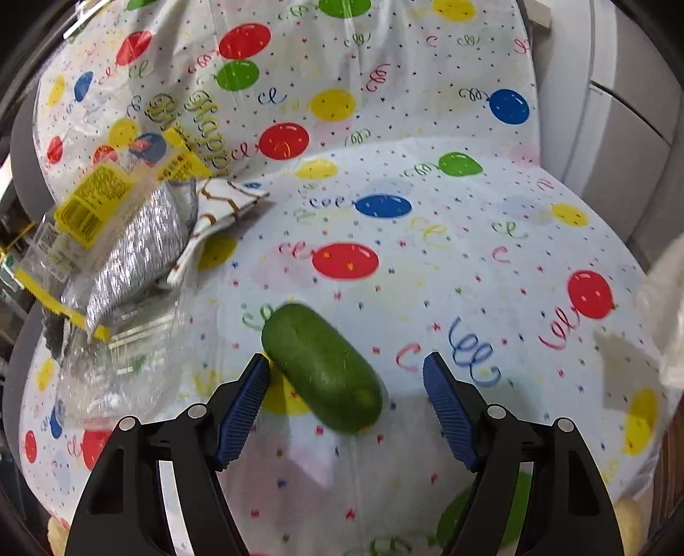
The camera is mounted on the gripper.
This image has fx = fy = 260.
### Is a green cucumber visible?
Yes.

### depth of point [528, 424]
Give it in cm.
6.3

